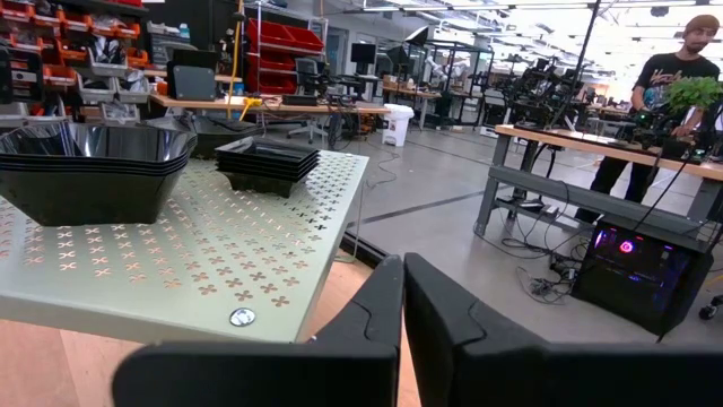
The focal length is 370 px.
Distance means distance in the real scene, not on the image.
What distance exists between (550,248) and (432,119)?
2.958 m

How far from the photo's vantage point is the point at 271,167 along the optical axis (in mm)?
270

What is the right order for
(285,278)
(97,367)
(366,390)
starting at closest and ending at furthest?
(366,390), (285,278), (97,367)

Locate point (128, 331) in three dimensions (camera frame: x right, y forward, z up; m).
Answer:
(-0.090, 0.139, -0.048)

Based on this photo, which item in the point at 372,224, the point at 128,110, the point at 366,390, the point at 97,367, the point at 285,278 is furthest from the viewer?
the point at 372,224

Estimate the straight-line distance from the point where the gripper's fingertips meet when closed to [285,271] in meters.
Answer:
0.082

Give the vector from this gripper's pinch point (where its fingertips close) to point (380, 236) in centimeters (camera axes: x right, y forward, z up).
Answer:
(11.4, 242.4, -19.6)

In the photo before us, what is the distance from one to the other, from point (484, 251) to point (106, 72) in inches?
96.26

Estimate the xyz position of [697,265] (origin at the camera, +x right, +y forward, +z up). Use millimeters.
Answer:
(1694, 1829, -300)

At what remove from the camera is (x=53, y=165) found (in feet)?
0.652

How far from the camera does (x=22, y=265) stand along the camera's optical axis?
15.4 centimetres

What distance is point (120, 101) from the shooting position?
1828 mm

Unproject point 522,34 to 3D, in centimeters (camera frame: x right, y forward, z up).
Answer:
(201.2, 455.4, 214.6)

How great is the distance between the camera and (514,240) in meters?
2.829

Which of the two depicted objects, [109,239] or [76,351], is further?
[76,351]

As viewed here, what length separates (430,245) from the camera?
2.519 m

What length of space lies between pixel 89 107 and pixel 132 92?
21.0 cm

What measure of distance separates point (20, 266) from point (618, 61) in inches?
207.62

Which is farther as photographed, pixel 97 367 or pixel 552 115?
pixel 552 115

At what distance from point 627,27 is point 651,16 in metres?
0.215

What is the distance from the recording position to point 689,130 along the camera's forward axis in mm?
1800

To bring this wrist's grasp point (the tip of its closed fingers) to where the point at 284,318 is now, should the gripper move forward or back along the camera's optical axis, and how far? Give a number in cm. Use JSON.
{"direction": "forward", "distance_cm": 3.4}

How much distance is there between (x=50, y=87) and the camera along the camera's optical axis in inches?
67.50

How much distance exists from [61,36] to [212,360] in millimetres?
2340

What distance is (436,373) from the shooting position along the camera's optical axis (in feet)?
0.233

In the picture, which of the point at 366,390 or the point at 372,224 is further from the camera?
the point at 372,224

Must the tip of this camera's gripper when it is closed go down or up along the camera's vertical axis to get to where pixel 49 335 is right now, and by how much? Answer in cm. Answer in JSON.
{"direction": "down", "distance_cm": 8.7}
